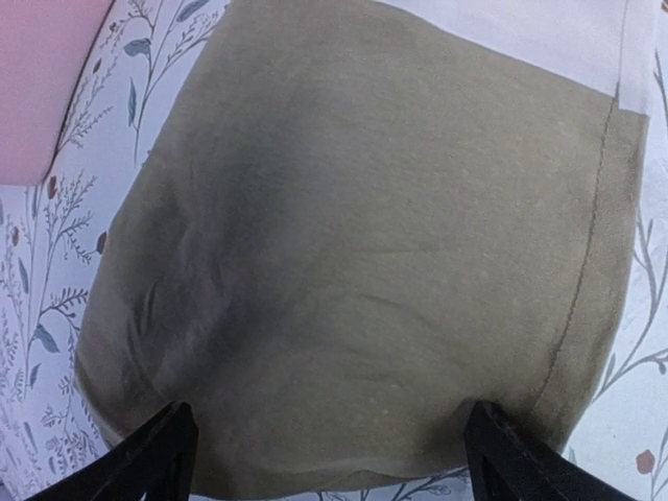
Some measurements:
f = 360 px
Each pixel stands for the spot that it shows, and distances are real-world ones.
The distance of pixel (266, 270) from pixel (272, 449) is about 66 millimetres.
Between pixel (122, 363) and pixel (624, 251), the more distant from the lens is pixel (122, 363).
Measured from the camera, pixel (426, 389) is 98 millimetres away.
